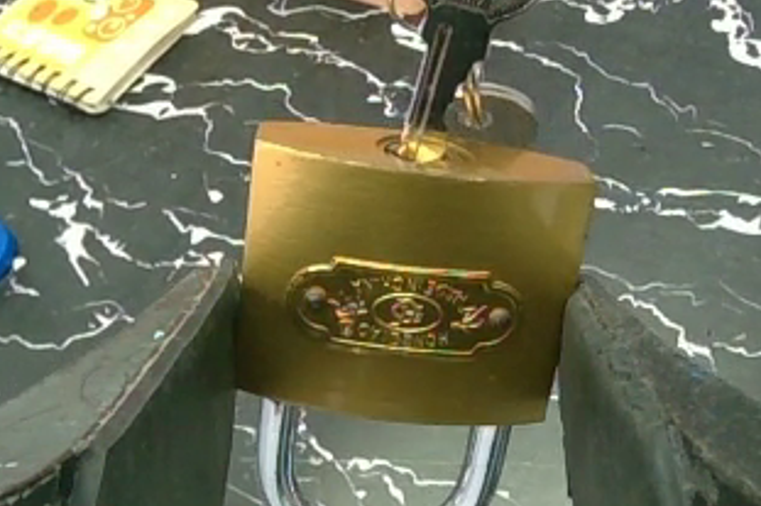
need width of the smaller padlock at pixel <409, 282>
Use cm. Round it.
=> 5cm.
